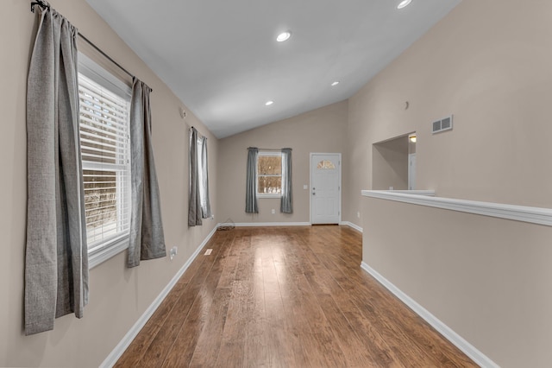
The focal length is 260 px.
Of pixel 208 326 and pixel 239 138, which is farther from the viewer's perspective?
pixel 239 138

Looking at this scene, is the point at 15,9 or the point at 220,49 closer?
the point at 15,9

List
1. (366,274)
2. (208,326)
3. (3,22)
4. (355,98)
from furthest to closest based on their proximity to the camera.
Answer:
(355,98), (366,274), (208,326), (3,22)

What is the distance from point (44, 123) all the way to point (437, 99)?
4376 millimetres

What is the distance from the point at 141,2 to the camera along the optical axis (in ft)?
5.23

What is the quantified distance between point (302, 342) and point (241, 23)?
8.63 feet

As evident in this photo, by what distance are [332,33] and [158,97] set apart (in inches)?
81.5

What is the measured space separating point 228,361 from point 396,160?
17.1ft

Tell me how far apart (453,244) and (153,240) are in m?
2.49

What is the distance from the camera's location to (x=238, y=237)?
18.5 feet

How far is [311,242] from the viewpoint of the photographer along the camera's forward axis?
5203 mm

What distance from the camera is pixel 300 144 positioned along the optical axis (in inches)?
273

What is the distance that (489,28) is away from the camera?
297cm

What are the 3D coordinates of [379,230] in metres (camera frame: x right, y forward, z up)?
(1.32, 3.31, -0.59)

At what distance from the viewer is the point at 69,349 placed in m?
1.39

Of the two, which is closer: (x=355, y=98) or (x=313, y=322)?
(x=313, y=322)

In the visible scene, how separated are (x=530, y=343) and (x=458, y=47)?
3.44 meters

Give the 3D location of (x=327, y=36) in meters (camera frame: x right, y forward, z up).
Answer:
(0.60, 3.02, 1.72)

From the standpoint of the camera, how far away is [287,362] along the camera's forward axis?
181cm

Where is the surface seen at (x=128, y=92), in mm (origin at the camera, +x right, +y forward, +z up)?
(-1176, 2070, 735)

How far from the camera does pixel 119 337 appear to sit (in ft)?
6.19

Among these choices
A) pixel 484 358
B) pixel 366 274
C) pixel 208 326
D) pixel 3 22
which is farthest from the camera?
pixel 366 274

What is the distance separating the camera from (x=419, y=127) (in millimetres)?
4164
